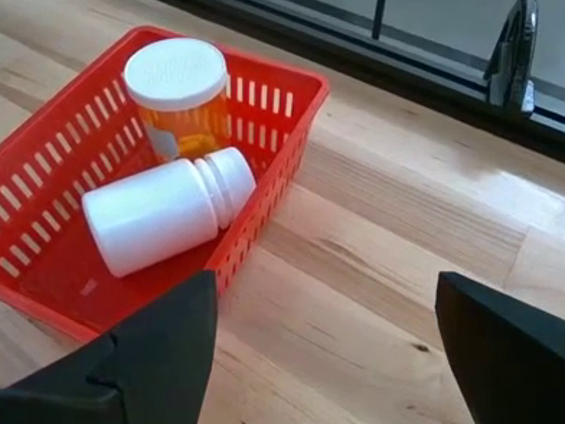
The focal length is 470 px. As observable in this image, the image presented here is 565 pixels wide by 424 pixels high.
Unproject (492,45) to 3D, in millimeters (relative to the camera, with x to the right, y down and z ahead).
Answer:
(789, -626, 1726)

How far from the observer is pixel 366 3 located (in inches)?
75.14

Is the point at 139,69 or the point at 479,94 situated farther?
the point at 479,94

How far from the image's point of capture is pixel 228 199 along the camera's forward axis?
8.18 inches

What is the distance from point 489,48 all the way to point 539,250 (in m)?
1.737

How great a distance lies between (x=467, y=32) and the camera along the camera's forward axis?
5.856 feet

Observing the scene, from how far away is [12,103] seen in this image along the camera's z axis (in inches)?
11.74

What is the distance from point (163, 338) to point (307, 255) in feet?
0.524

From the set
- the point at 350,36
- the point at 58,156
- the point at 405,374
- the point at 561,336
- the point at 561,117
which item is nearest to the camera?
the point at 561,336

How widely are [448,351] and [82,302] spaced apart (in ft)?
0.561

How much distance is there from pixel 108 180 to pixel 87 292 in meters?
0.064

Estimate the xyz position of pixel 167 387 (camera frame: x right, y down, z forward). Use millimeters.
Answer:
(-18, 28, 74)

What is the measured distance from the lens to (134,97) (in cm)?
20.1

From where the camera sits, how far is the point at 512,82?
251mm

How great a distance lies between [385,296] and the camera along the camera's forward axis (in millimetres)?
217

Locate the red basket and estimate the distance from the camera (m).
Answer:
[9, 205], 0.202 m

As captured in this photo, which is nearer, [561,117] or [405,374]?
[405,374]

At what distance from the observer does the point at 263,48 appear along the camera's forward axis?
12.89 inches
